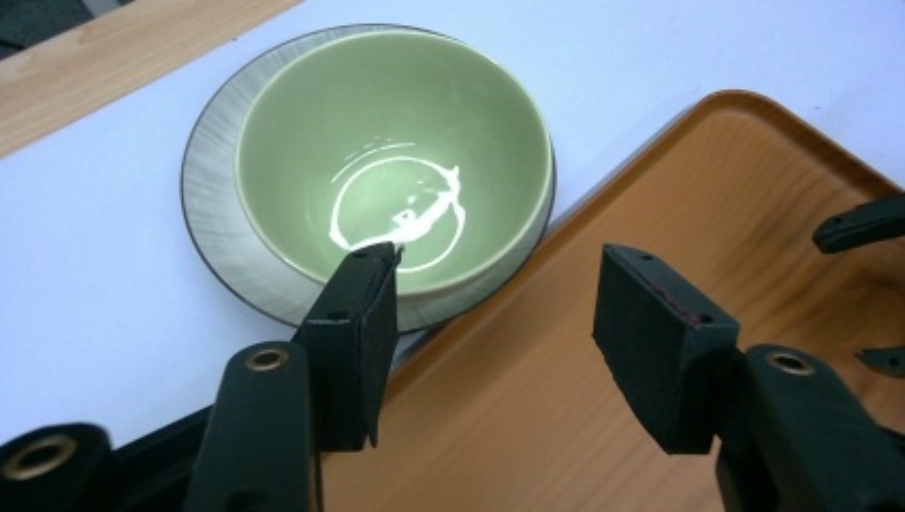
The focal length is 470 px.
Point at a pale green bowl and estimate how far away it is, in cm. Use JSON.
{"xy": [393, 152], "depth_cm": 25.5}
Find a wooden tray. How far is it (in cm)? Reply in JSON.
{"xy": [513, 434], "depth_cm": 20.6}
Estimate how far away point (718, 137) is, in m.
0.276
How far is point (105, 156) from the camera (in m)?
0.254
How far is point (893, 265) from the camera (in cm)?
24.7
